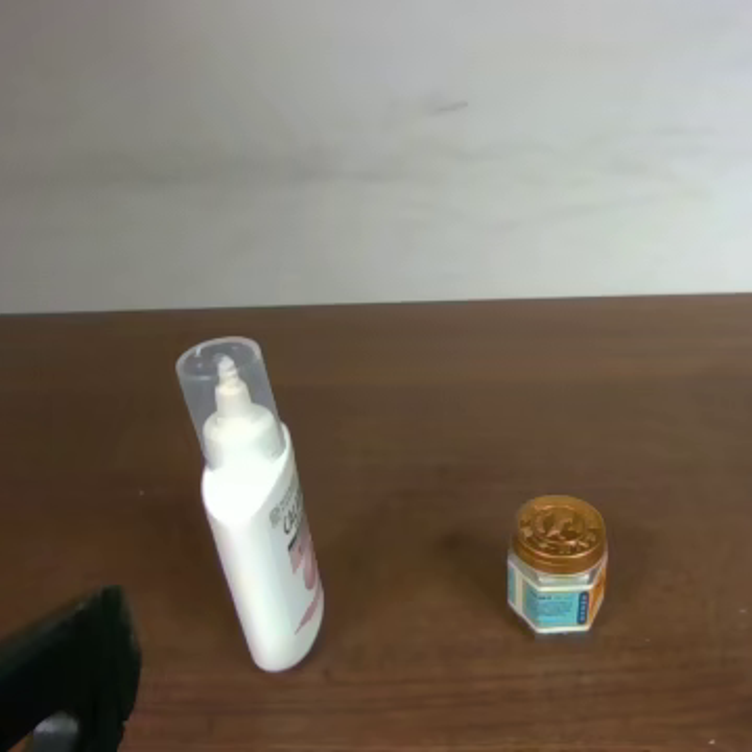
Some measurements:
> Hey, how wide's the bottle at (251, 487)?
0.033 m
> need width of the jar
0.041 m
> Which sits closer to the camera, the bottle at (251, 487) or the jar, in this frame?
the bottle
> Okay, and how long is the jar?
0.059 m
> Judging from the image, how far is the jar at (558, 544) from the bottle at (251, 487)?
0.125 m
